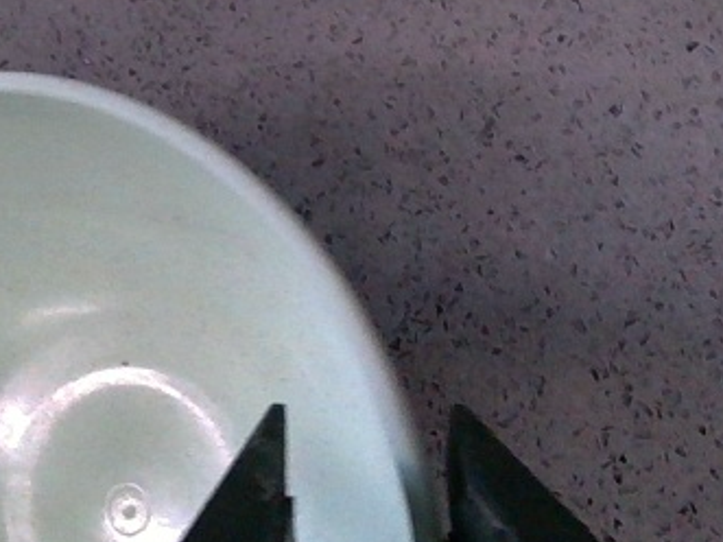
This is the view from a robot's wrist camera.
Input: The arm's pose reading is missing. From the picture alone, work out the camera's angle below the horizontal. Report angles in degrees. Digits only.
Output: 75
